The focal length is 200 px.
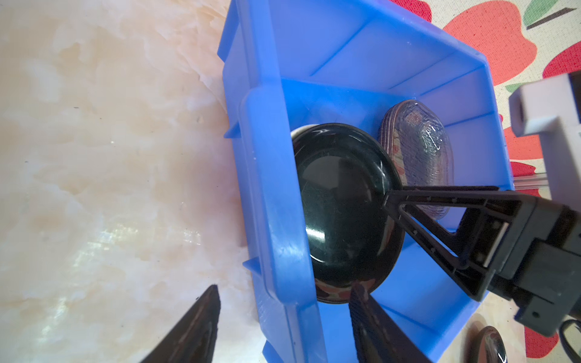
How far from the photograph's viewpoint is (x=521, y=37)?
33.8 cm

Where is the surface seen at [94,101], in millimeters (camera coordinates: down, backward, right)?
(-48, -135, -128)

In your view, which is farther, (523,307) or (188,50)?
(188,50)

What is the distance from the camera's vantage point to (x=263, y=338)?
17.5cm

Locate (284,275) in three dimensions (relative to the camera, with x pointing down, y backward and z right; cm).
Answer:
(4.0, -8.9, -0.1)

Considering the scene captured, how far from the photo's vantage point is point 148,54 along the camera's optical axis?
6.12 inches

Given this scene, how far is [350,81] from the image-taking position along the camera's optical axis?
250mm

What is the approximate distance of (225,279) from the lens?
0.539 feet

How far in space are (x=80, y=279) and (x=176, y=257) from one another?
0.168 feet

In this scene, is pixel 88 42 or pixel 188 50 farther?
pixel 188 50

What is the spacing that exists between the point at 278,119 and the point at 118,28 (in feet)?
0.486

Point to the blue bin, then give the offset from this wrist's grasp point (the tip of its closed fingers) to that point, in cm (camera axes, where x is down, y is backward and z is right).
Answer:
[270,188], offset (-4.6, 0.4, -0.6)

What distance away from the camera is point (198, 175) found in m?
0.163

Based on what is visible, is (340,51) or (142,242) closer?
(142,242)

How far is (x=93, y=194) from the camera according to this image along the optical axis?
0.129 m

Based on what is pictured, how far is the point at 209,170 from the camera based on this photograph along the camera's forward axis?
168mm

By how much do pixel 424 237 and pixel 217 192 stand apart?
0.542 feet

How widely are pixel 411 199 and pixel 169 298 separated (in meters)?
0.194
